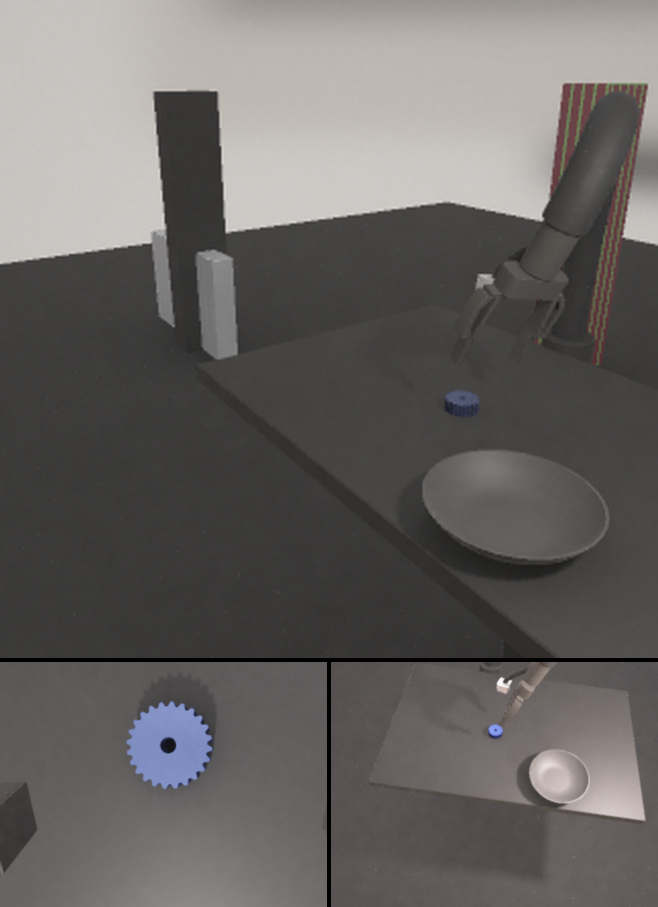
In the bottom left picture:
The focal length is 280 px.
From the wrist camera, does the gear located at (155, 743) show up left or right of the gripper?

Left

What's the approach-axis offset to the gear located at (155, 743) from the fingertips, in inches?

Approximately 2.8 inches

